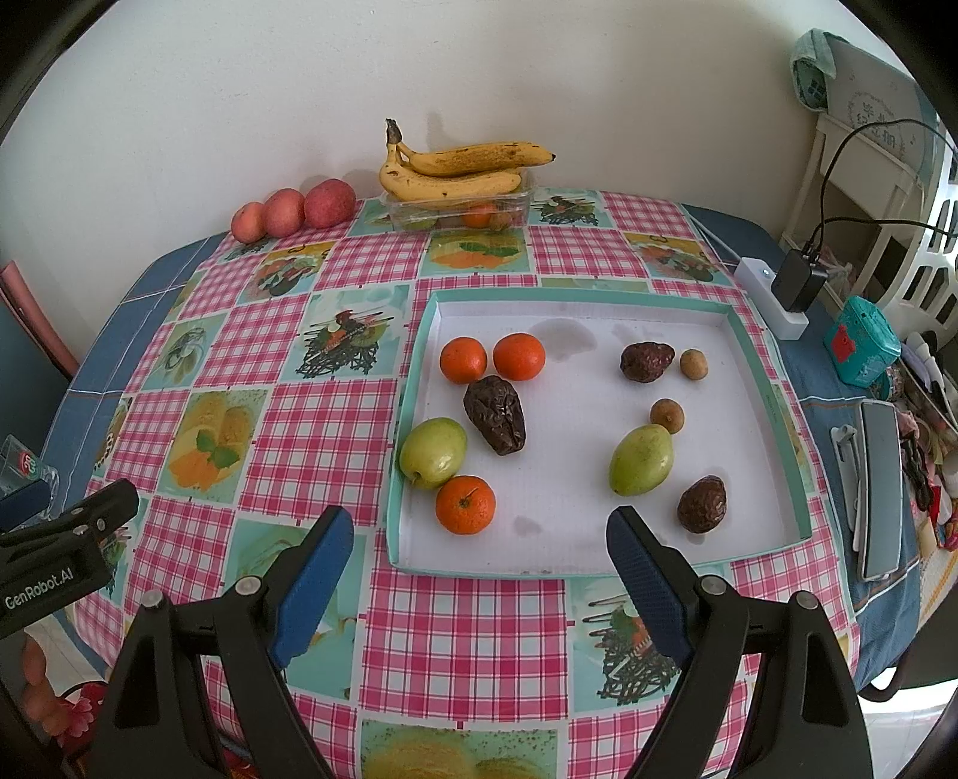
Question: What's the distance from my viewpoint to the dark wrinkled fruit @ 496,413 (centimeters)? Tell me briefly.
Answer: Measured from the camera, the dark wrinkled fruit @ 496,413 is 23.9 centimeters away.

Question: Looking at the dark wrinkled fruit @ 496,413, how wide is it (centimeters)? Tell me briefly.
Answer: To grasp the dark wrinkled fruit @ 496,413, the gripper must open about 3.4 centimeters.

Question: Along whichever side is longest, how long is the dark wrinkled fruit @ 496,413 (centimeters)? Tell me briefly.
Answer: The estimated length of the dark wrinkled fruit @ 496,413 is 5.5 centimeters.

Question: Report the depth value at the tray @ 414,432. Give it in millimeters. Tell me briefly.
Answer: In camera coordinates, the tray @ 414,432 has a depth of 227 millimeters.

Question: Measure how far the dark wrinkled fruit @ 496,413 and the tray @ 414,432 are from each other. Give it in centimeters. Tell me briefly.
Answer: The real-world distance between the dark wrinkled fruit @ 496,413 and the tray @ 414,432 is approximately 5.5 centimeters.

